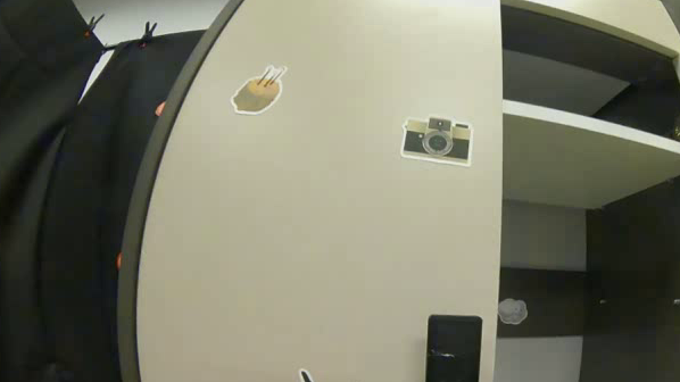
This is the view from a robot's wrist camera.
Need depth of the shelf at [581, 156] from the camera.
~30.5 centimeters
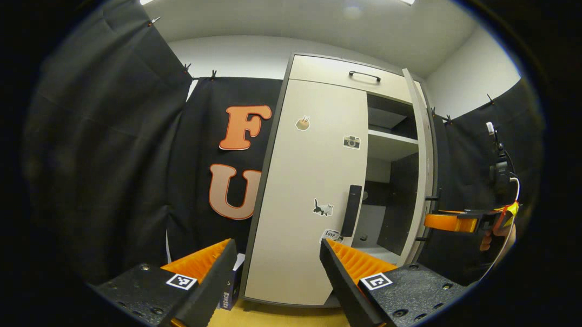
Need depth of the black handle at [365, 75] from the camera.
~48.6 centimeters
